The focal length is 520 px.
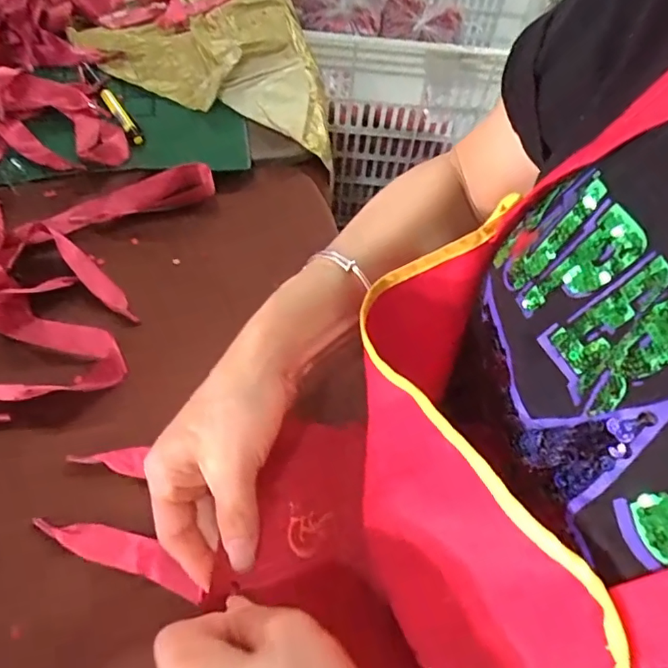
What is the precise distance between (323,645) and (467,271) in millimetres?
163

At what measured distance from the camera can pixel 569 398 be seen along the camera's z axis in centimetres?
17.7

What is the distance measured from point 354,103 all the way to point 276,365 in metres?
0.759

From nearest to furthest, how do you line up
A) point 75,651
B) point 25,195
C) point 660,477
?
1. point 660,477
2. point 75,651
3. point 25,195

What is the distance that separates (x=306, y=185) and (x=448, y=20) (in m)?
0.886

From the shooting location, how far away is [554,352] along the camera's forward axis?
18.2 centimetres

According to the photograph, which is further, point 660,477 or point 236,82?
point 236,82

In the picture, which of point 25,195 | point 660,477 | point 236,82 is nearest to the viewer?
point 660,477

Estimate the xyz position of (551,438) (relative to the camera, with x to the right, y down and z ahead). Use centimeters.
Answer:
(7.4, 3.5, 17.7)

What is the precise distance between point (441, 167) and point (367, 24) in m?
0.948

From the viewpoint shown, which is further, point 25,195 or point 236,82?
point 236,82

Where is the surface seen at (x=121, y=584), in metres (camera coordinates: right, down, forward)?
(-0.122, 0.143, 0.300)

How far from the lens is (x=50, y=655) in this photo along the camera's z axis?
28.0 centimetres

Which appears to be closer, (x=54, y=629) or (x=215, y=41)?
(x=54, y=629)

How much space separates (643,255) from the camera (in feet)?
0.533

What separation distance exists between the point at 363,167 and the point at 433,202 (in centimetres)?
73.5

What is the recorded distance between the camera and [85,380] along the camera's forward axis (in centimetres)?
35.5

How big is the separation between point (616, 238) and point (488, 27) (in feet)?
4.256

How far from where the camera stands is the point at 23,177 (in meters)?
0.440

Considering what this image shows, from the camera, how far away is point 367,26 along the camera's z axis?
110.4 cm

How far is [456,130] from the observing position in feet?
3.049

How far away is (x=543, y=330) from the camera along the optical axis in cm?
18.5

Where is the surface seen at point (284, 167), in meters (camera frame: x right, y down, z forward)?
(-0.046, -0.155, 0.490)
